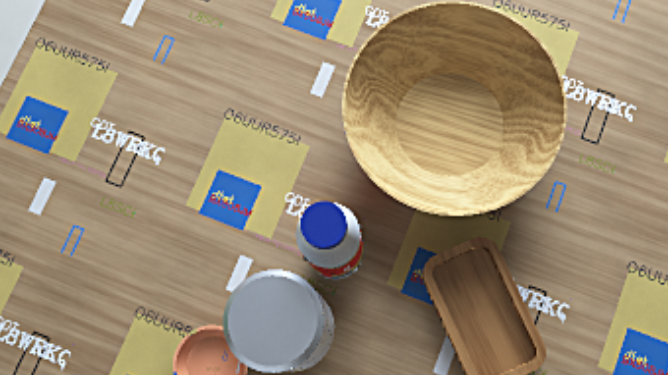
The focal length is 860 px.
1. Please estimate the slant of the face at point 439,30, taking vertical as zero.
37°
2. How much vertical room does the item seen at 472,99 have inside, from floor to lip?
5.3 cm
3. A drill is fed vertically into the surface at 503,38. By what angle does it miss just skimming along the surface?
34°
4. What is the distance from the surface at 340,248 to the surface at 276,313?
6.0 cm
